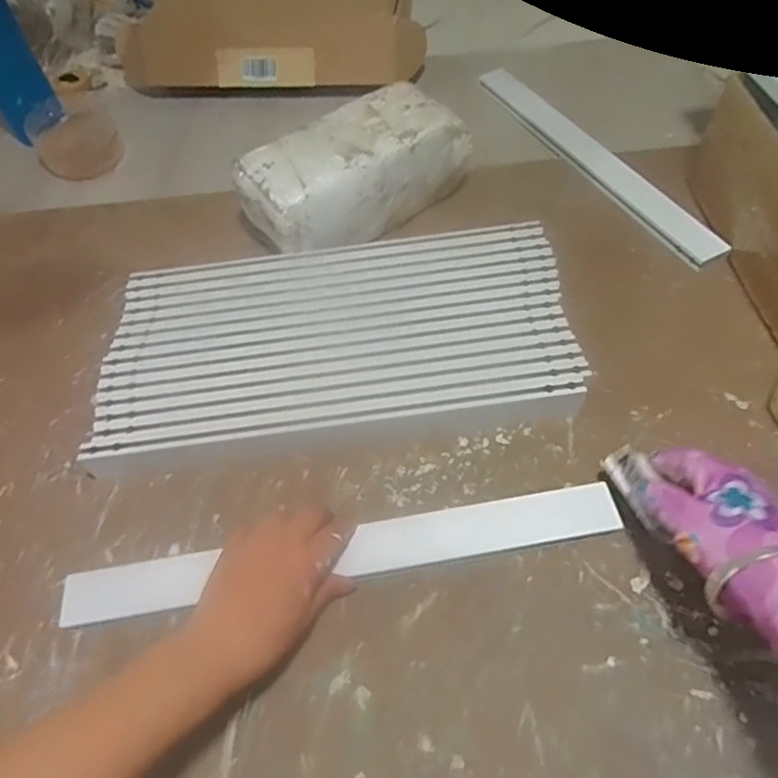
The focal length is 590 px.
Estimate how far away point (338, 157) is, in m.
0.60
